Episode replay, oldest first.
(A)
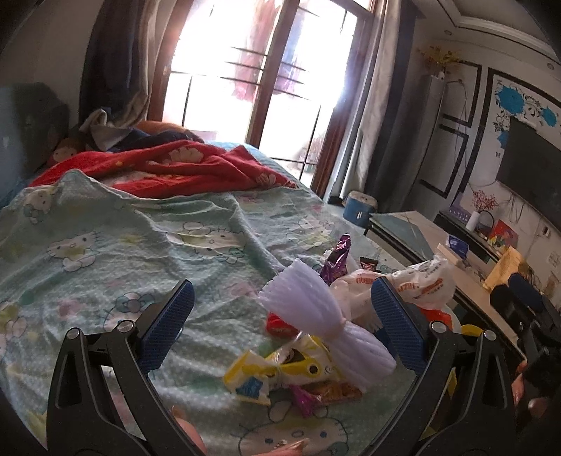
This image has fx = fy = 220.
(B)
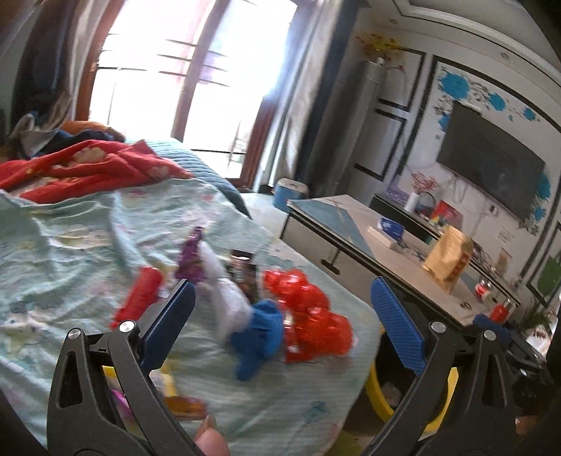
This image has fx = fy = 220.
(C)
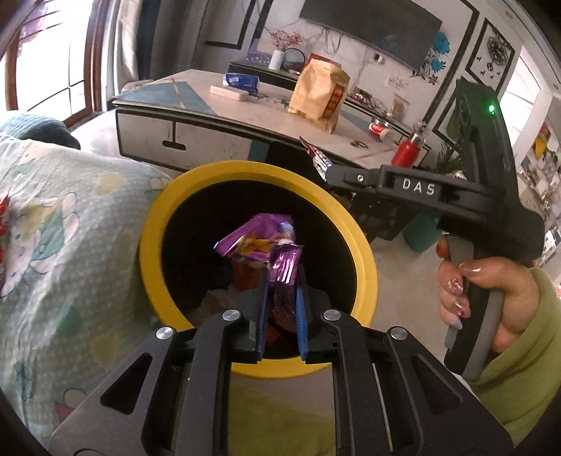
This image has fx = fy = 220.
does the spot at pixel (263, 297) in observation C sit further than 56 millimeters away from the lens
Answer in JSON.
{"estimate": true}
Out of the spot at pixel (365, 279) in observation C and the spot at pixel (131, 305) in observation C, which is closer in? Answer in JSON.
{"estimate": "spot at pixel (131, 305) in observation C"}
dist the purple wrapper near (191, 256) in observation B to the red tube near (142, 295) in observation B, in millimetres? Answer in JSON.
{"estimate_mm": 75}
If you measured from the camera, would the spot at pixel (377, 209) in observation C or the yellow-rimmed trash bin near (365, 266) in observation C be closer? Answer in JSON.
{"estimate": "yellow-rimmed trash bin near (365, 266) in observation C"}
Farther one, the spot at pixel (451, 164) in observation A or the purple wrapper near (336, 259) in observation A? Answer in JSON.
{"estimate": "spot at pixel (451, 164) in observation A"}
